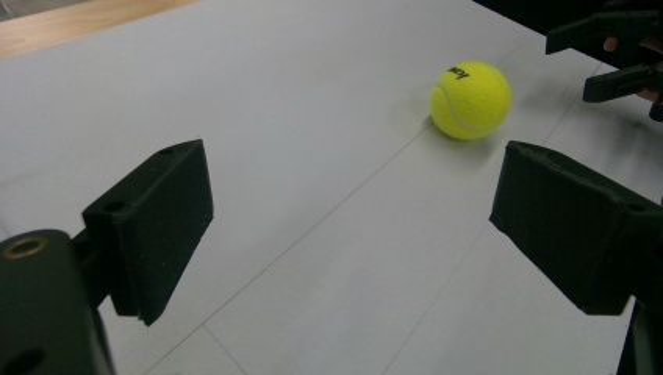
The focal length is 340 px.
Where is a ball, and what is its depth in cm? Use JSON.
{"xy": [471, 99], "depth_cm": 27.0}
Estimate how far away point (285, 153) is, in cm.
27.3
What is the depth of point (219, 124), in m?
0.28
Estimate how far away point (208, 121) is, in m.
0.28
